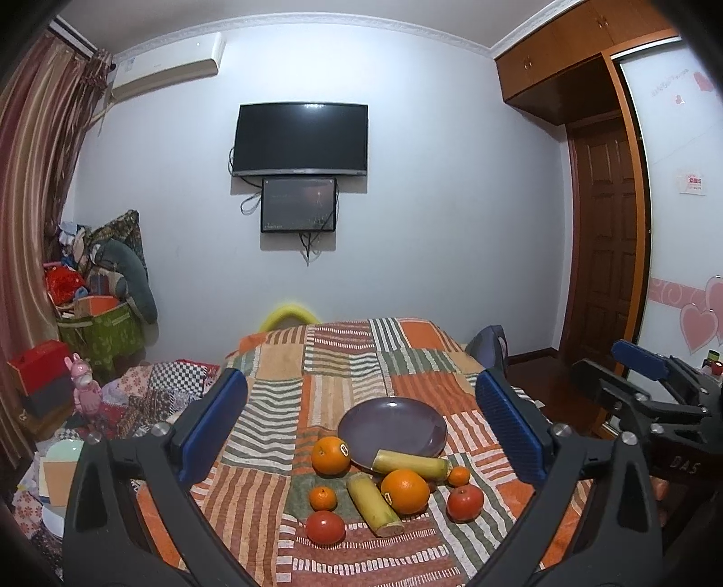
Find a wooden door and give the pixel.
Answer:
[605, 235]

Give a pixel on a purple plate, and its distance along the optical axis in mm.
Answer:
[392, 425], 479 mm

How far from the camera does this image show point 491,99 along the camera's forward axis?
59.55 inches

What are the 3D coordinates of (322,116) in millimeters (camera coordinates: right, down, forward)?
(-220, -959, 1294)

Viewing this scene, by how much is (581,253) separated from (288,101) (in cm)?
232.4

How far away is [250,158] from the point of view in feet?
4.148

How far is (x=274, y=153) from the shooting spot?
1.285m

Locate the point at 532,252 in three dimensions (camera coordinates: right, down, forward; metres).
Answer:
(1.270, -0.294, 1.793)

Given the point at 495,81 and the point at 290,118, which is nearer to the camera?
the point at 290,118

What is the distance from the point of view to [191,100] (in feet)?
3.807

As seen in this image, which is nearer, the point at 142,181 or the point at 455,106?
the point at 142,181

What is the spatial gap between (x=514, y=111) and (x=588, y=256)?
1253 mm

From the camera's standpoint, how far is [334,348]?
2.501ft

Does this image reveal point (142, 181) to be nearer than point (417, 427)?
No

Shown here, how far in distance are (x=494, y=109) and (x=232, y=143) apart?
177.7 cm

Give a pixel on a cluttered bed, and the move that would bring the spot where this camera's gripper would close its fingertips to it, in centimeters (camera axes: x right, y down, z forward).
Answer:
(149, 398), offset (-75.2, 34.1, 57.8)

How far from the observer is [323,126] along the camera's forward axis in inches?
51.41

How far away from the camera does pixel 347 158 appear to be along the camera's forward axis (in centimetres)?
136.9

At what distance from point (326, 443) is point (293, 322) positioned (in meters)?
1.192

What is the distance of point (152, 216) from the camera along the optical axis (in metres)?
1.257
